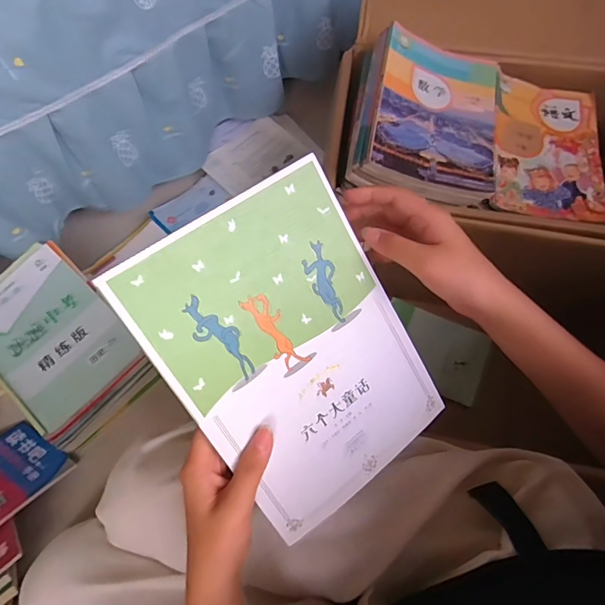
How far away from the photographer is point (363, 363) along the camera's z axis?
339 millimetres

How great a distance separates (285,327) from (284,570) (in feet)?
0.770

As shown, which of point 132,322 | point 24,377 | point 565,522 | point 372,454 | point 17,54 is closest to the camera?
point 132,322

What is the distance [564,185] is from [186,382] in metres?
0.653

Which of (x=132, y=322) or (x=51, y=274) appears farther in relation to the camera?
(x=51, y=274)

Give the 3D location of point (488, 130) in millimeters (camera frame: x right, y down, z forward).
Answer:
(283, -261, 647)

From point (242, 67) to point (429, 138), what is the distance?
0.457 meters

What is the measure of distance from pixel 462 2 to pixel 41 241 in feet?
2.874

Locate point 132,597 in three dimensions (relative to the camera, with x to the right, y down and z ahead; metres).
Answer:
(-0.148, 0.256, 0.379)

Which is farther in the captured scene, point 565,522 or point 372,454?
point 565,522

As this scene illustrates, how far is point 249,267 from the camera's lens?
0.297 metres

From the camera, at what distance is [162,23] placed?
2.263 feet

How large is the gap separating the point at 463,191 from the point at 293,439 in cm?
45.3

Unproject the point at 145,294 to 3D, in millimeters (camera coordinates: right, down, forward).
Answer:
(-97, -5, 267)

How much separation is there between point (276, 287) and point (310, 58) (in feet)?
2.817

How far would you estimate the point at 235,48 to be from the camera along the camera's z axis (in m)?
0.829

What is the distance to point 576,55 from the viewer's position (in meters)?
0.713

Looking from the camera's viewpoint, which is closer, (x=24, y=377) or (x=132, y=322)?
(x=132, y=322)

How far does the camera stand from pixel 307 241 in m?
0.314

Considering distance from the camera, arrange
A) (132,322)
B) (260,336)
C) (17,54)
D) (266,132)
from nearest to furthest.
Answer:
(132,322) < (260,336) < (17,54) < (266,132)

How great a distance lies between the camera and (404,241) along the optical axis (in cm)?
32.0

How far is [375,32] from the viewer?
729 mm

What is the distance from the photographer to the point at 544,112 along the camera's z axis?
0.713 m
